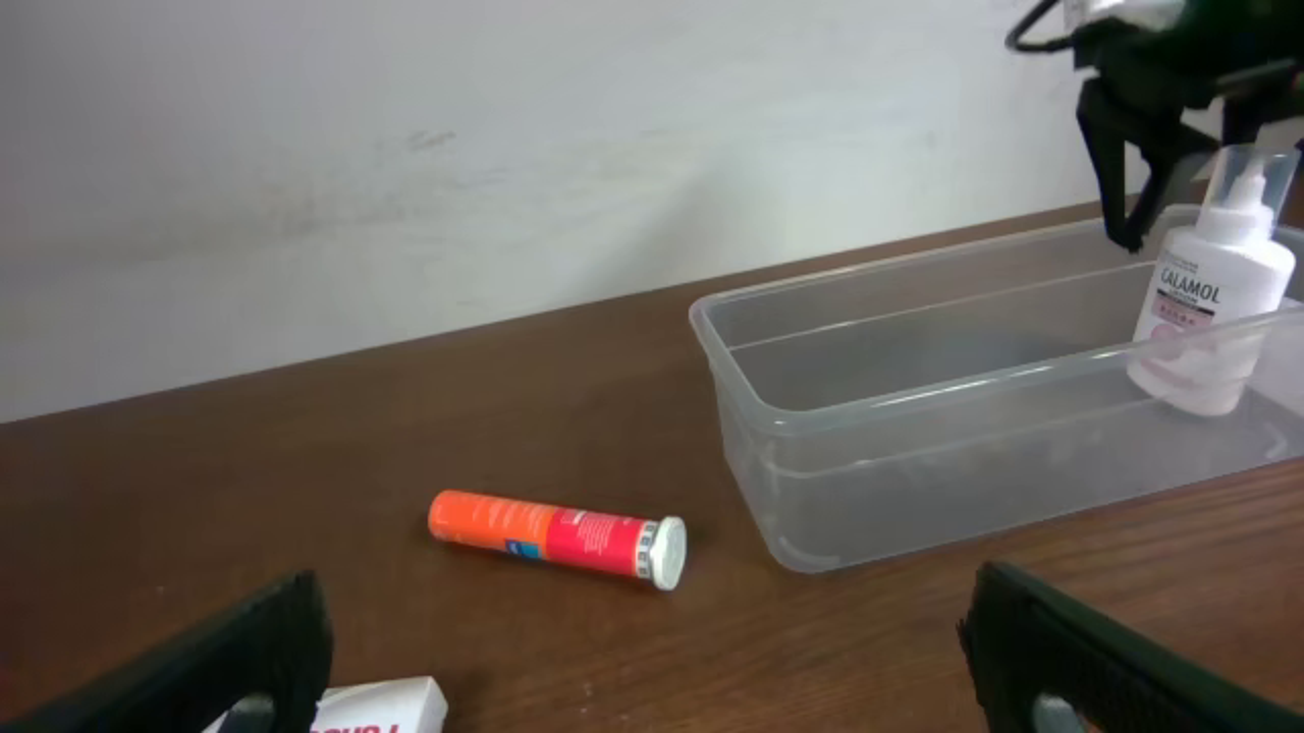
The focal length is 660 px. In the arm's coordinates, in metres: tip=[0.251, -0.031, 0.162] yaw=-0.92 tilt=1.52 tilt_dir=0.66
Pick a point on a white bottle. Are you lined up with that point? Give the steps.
White bottle: pixel (1207, 306)
Going straight down, the gripper lands: below the picture
Offset right in the picture: about 0.277 m
Offset up in the picture: about 0.245 m
Picture right, in the arm's axes = (cos(yaw), sin(yaw)) = (cos(-0.92), sin(-0.92)) = (0.606, -0.796)
Picture up, in the arm's axes = (-sin(yaw), cos(yaw)) = (0.796, 0.606)
Move = offset right * picture right + offset up * picture up = 0.277 * (0.606, -0.796) + 0.245 * (0.796, 0.606) = (0.363, -0.072) m
Target = tip + move = (0.251, -0.031) + (0.363, -0.072) = (0.614, -0.103) m
Distance to move = sqrt(0.363^2 + (-0.072)^2) = 0.370 m
Lined up (within 0.02 m)? 0.370 >= 0.02, so no
